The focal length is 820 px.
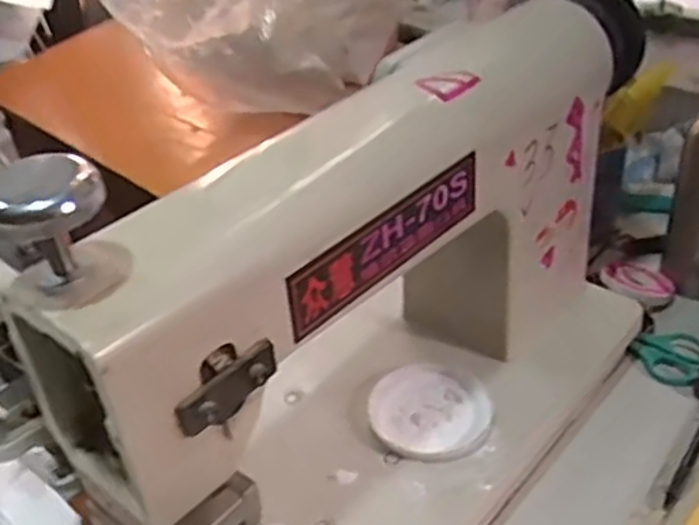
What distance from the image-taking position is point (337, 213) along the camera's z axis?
17.01 inches

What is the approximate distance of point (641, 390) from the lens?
0.735m

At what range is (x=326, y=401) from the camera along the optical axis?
631 mm

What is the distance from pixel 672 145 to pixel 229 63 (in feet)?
1.803

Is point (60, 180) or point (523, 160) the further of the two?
point (523, 160)

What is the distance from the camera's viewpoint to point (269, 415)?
63.6cm

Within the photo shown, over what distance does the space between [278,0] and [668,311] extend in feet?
2.025

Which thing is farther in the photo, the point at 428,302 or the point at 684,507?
the point at 428,302

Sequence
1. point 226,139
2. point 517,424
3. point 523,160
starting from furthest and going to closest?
point 226,139
point 517,424
point 523,160

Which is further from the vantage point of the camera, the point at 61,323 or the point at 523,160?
the point at 523,160

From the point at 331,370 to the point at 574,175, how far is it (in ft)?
0.800

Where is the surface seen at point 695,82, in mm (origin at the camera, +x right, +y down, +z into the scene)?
(466, -242, 1117)

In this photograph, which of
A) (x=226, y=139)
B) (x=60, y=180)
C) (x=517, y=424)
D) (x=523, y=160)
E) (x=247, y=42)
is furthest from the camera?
(x=226, y=139)

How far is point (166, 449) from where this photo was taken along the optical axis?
387 millimetres

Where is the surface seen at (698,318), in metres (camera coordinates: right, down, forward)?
(0.333, 0.053, 0.789)

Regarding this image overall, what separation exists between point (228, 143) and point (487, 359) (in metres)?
0.630

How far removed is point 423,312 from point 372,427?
0.423 ft

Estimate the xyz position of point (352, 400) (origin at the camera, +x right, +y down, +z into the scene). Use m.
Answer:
(0.002, 0.106, 0.633)

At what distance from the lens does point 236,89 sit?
109.1cm

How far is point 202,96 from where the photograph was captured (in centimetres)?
113.2

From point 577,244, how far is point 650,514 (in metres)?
0.223

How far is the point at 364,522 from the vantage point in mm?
551

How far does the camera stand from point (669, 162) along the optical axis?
37.05 inches
